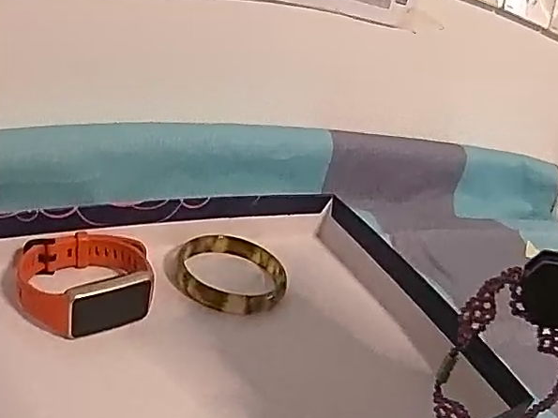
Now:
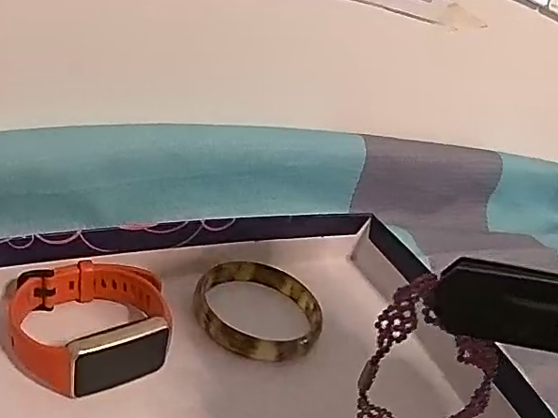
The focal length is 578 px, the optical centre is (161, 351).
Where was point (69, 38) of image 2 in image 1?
[67, 48]
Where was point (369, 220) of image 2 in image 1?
[331, 201]
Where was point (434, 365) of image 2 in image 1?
[392, 321]
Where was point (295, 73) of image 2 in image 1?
[266, 75]
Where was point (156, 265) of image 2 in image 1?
[142, 235]
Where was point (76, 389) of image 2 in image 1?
[73, 329]
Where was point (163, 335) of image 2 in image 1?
[147, 285]
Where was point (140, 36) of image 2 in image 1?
[127, 45]
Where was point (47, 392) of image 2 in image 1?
[48, 334]
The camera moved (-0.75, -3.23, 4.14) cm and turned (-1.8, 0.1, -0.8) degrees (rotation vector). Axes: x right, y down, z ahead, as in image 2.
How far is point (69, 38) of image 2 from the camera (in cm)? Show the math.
Same point in image 1: (67, 48)
Lens distortion: too large to triangulate
Estimated depth ≈ 26.9 cm
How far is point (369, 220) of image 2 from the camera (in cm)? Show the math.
Same point in image 1: (331, 201)
Lens distortion: too large to triangulate
Estimated depth ≈ 30.7 cm
